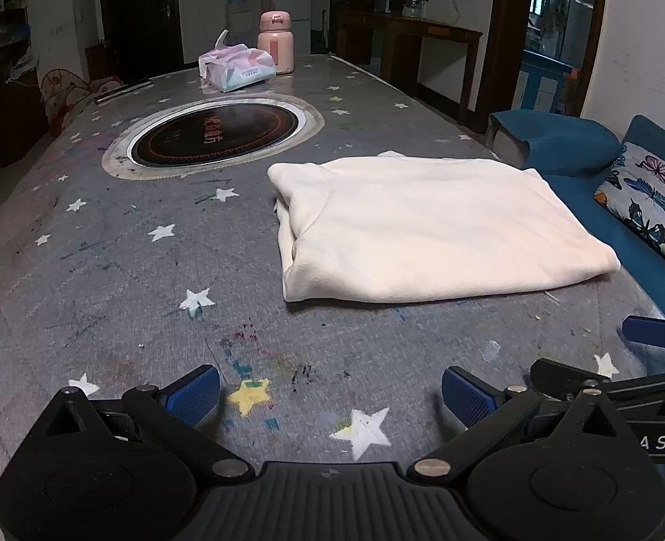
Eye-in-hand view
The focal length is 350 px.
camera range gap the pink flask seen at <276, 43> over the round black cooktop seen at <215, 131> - 18.9 cm
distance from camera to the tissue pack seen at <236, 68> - 55.4 cm
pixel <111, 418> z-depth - 8.1 cm
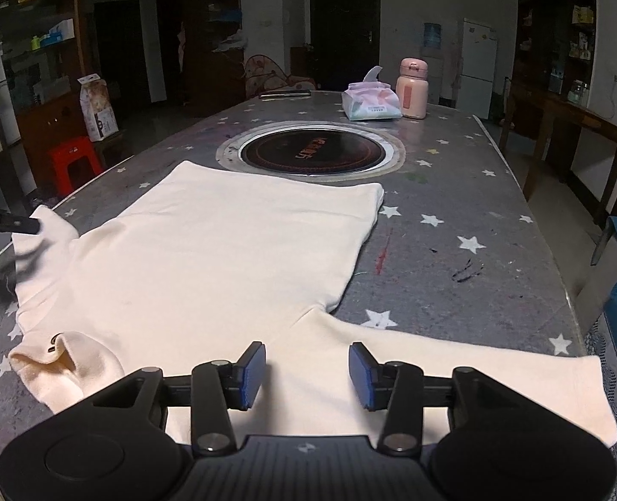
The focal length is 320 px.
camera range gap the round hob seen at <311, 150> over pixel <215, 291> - 27.1 cm
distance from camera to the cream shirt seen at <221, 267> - 25.5 cm
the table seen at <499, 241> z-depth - 29.3 cm
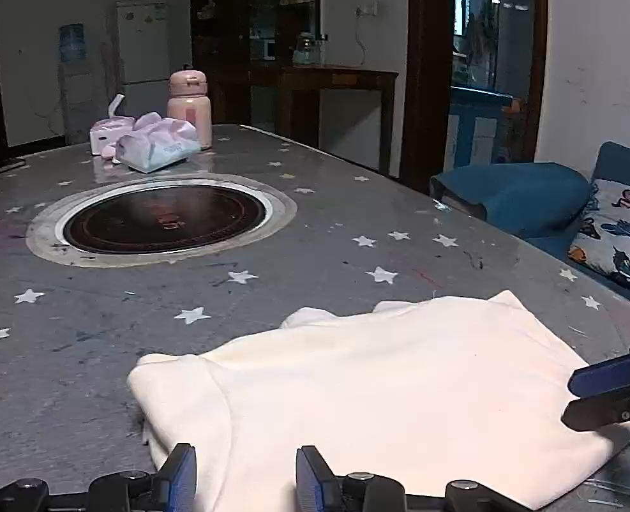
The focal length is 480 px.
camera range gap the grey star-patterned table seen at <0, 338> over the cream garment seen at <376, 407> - 6.3 cm
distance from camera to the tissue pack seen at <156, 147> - 69.3 cm
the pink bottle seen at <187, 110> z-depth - 80.1 cm
